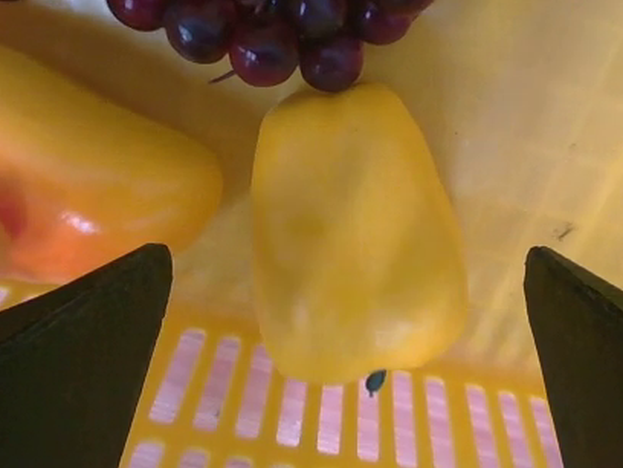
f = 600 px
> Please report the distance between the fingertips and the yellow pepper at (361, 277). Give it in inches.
0.5
